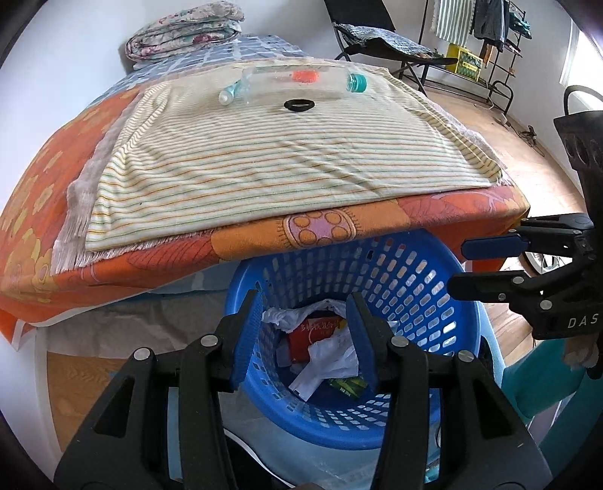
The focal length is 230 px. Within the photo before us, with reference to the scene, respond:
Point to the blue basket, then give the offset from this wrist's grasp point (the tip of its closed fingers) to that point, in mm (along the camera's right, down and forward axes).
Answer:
(426, 264), offset (153, -2, 127)

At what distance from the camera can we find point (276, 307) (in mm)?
325

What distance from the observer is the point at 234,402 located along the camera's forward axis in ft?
1.070

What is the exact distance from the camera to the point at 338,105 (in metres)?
0.293

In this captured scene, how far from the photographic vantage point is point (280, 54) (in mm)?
639

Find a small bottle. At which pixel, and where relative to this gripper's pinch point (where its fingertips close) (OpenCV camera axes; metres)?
[231,93], offset (-0.093, -0.224, 0.121)

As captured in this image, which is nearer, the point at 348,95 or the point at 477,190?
the point at 477,190

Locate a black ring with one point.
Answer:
(299,104)

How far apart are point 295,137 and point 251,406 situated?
421mm

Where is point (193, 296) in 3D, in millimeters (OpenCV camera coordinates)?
(-229, 124, 442)

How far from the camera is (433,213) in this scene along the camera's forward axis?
0.193 meters

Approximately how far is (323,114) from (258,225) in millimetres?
188

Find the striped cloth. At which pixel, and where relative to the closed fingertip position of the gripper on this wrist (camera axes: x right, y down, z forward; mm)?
(286, 158), offset (-14, -109, 79)

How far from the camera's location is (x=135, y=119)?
0.857ft

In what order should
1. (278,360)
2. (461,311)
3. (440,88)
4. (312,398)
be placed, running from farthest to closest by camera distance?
1. (440,88)
2. (278,360)
3. (312,398)
4. (461,311)

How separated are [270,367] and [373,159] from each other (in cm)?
28.2

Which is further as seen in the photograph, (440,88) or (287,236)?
(440,88)

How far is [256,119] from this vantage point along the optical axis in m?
0.250

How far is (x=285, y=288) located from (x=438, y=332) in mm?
215

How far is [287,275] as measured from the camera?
0.304m

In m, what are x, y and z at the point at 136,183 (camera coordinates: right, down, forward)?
(-0.164, -0.054, 0.182)

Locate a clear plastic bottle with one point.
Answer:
(302, 81)
